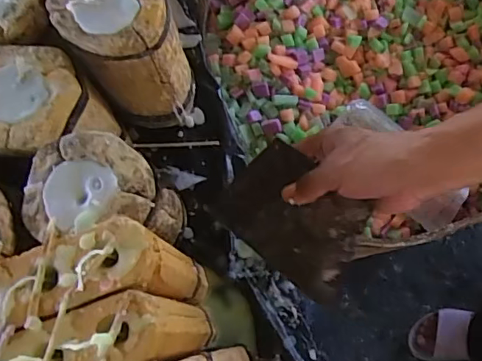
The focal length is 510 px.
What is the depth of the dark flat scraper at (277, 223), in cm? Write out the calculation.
Edges: (235, 175), (349, 260)
True size: about 12.8 cm
Size in the image = sqrt((349 - 235)^2 + (260 - 175)^2) = 142 px
Distance from the camera = focal length * true size / size in the image = 510 * 12.8 / 142 = 46.0 cm
